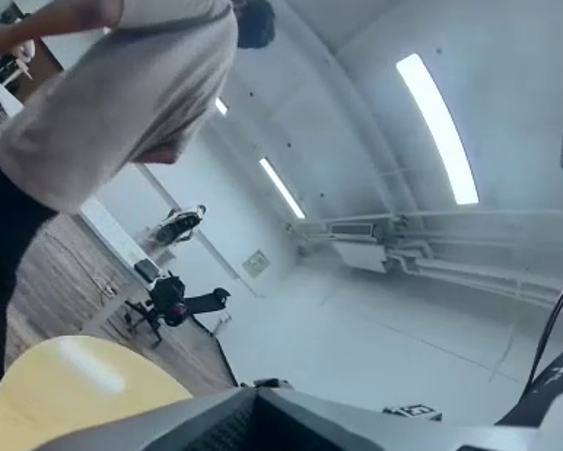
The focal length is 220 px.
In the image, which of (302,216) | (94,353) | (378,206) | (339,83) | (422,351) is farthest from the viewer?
(302,216)

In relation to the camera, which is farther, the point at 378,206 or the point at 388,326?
the point at 378,206

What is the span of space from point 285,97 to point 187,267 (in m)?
4.066

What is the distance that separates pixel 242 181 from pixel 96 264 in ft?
12.590

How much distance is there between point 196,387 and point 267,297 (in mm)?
3398

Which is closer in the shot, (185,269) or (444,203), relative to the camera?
(444,203)

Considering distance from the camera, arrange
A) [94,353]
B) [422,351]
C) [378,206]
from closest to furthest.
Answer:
[94,353] → [422,351] → [378,206]

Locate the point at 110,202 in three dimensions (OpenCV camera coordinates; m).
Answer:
(-3.667, -0.668, 4.062)

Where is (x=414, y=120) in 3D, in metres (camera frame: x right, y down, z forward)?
(1.615, -1.329, 2.492)

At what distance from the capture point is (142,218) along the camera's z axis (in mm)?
4384

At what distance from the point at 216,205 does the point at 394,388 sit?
4940mm

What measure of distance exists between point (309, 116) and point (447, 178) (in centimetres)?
223.8

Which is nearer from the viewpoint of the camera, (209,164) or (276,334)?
(276,334)

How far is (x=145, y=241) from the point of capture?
3.780 m

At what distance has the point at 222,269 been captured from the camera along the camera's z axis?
17.207ft

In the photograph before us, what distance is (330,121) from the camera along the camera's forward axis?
338.9 centimetres

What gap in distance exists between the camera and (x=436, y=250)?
9.747 ft

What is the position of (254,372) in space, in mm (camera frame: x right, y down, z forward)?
(-451, 2621, 3347)

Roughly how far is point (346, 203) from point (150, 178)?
4182mm

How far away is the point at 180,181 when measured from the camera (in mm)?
4823

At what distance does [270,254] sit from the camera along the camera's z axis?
5854 millimetres

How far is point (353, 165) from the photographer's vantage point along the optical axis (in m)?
3.592

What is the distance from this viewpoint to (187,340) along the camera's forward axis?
10.660 feet
